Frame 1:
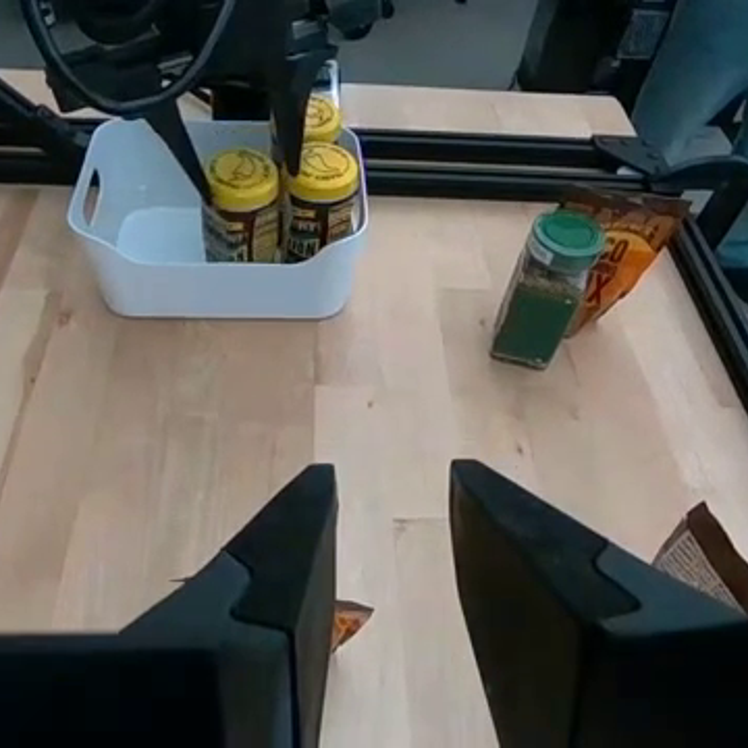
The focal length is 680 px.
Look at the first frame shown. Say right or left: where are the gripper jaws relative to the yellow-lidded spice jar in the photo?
Right
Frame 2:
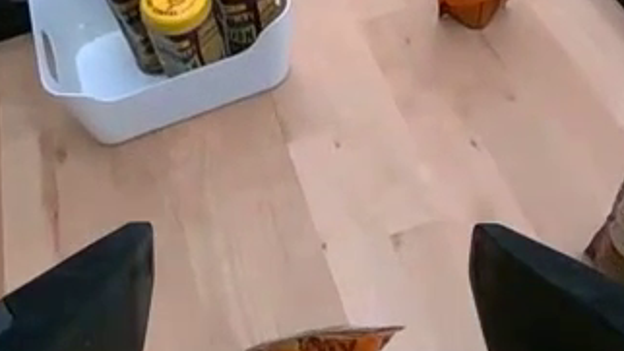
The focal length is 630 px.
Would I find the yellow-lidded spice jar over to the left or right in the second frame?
Left
